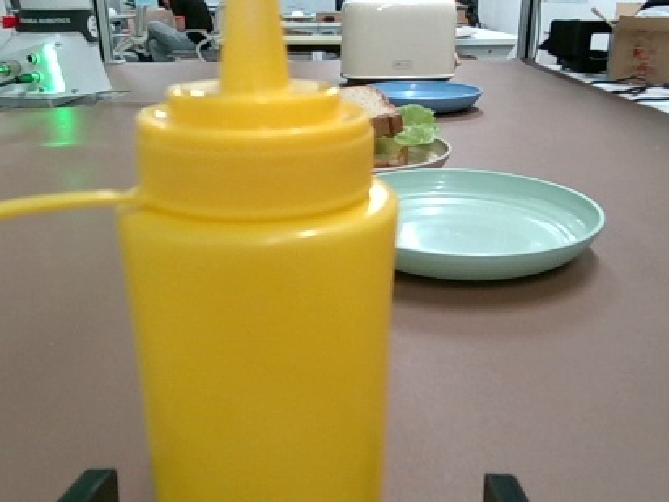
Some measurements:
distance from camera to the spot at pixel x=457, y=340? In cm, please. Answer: 32.4
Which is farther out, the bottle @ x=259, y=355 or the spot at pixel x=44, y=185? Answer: spot at pixel x=44, y=185
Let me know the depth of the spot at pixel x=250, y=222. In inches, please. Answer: 3.5
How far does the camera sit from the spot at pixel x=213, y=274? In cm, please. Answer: 8.8
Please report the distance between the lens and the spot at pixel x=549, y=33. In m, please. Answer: 1.576
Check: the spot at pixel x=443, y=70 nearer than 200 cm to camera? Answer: Yes
